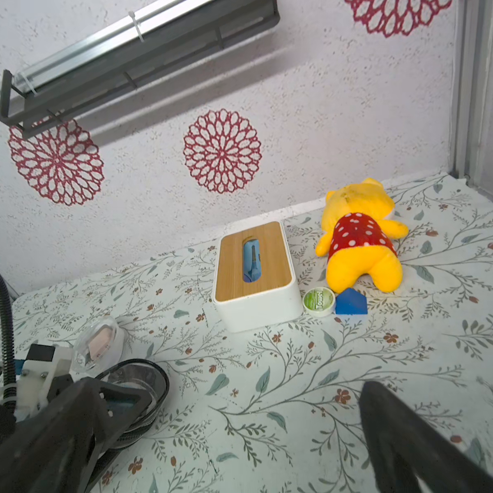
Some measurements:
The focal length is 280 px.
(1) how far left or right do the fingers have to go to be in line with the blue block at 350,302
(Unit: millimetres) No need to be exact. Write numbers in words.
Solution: one hundred seventy-one millimetres right
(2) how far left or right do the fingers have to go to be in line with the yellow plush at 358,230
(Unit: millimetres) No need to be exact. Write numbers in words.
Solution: one hundred eighty-eight millimetres right
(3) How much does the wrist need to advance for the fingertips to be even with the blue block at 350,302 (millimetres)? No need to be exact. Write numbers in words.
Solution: two hundred fifty-two millimetres
